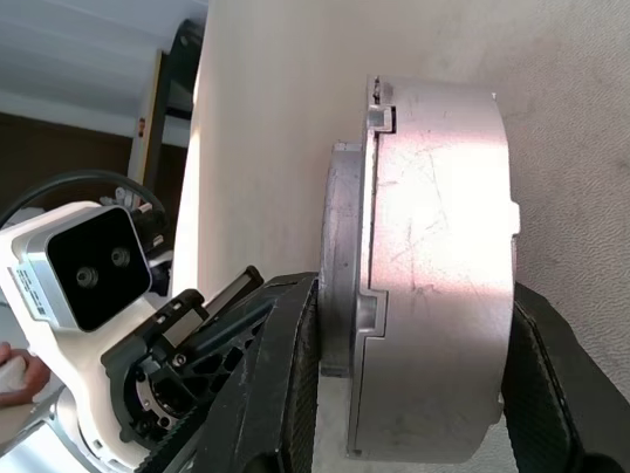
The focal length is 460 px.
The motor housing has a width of 0.04 metres.
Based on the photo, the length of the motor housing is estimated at 0.07 metres.
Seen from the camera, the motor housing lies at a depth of 0.08 metres.
